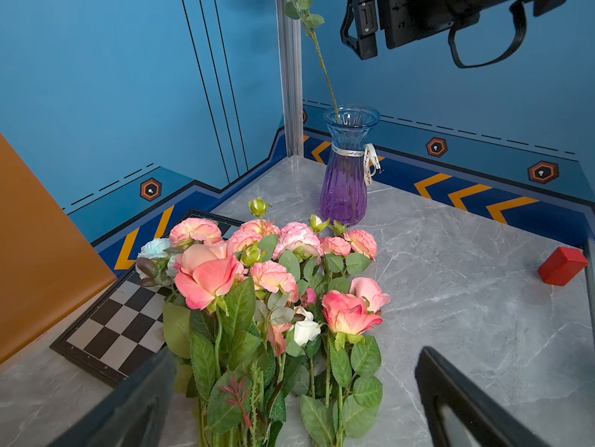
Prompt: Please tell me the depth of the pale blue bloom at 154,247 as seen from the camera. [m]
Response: 0.406

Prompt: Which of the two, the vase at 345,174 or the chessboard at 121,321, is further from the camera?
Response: vase

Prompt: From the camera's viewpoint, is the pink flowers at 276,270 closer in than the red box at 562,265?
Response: yep

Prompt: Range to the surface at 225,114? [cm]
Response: 59.6

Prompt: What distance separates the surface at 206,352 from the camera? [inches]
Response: 10.2

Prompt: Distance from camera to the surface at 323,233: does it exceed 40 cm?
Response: yep

